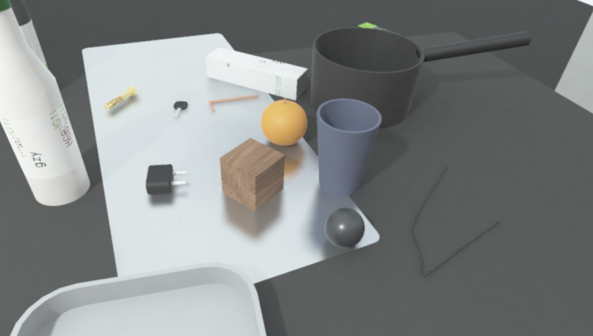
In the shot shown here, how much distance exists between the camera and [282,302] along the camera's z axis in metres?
0.405

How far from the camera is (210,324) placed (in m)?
0.380

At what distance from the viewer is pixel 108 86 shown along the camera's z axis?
2.319 feet

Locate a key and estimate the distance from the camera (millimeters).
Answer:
(179, 107), 660 millimeters

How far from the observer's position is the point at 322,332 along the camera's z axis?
0.383m

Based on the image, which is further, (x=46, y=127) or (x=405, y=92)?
(x=405, y=92)

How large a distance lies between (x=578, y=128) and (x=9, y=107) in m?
0.778

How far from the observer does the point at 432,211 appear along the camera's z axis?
0.513 metres

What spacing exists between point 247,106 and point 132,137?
181 millimetres

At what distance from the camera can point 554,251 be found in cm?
47.3

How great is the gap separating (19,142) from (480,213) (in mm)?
517

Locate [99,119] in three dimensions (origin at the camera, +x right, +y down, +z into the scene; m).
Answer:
(-0.291, -0.071, 0.629)

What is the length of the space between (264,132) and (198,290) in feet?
0.809

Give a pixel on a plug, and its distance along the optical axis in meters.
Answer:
[161, 179], 0.503 meters

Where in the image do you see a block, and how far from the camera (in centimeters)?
(252,173), 46.8 centimeters

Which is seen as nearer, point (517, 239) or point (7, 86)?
point (7, 86)

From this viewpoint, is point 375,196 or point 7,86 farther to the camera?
point 375,196

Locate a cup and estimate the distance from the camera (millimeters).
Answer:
[345, 146], 467 millimeters

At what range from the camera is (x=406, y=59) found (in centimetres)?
70.0

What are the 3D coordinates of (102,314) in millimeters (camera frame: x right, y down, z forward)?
(-174, 132, 382)

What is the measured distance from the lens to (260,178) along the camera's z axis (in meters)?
0.473
